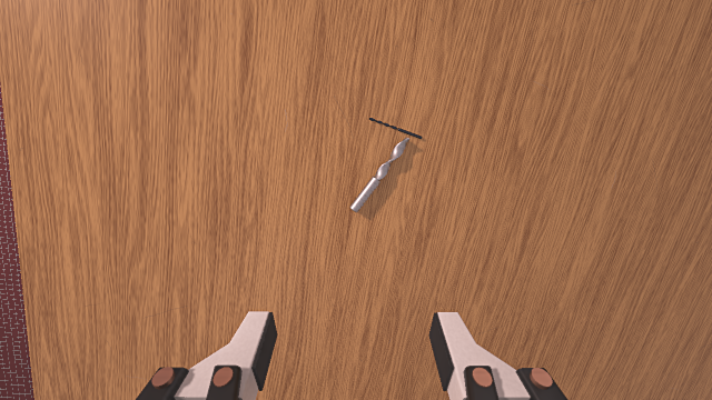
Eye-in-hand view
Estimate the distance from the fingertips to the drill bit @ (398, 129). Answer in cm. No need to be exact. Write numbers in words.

Twenty-three centimetres.

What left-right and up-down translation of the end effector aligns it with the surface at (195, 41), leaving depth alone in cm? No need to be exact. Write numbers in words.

Fourteen centimetres to the left and nine centimetres up.

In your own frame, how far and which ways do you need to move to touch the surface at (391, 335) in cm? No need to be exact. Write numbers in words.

Five centimetres to the right, twenty-four centimetres down and sixteen centimetres forward.

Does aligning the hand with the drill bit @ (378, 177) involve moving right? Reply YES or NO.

YES.

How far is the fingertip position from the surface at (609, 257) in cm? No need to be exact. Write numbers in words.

Forty-three centimetres.

